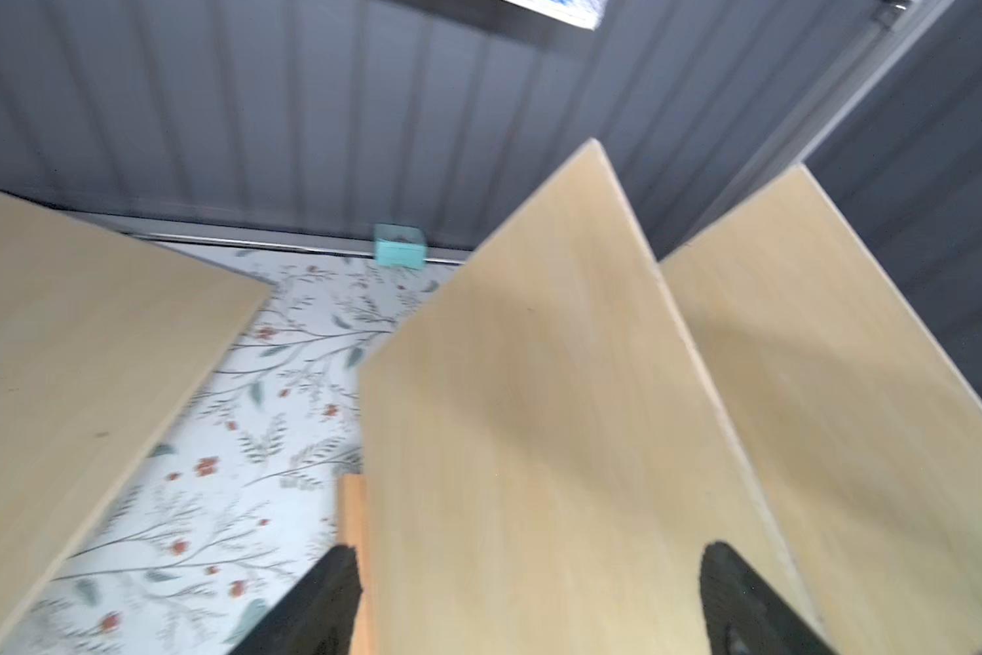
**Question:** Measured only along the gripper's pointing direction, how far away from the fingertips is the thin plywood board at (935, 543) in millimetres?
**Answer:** Approximately 117 mm.

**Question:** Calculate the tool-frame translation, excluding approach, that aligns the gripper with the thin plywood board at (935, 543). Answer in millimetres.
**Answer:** 248 mm to the right, then 148 mm down.

